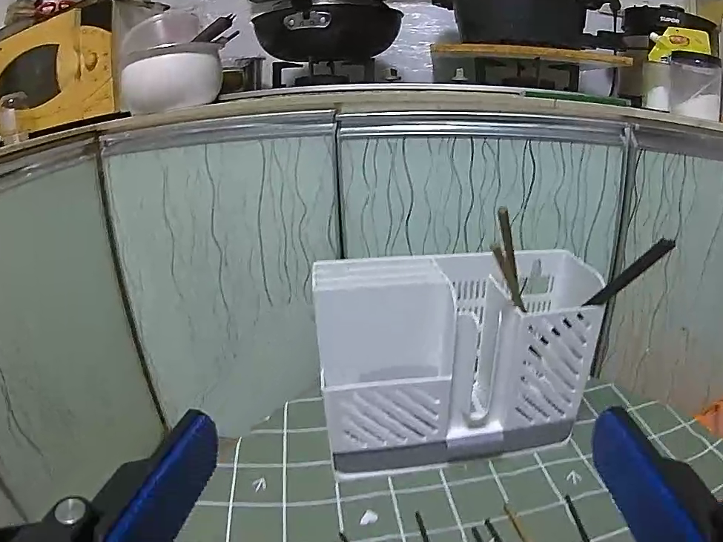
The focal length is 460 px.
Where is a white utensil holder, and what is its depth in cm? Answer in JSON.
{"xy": [448, 363], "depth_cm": 36.3}
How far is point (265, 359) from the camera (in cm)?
82.4
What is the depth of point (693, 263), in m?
0.677
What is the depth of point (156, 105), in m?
0.637
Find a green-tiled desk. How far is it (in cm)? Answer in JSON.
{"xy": [285, 541], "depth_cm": 32.5}
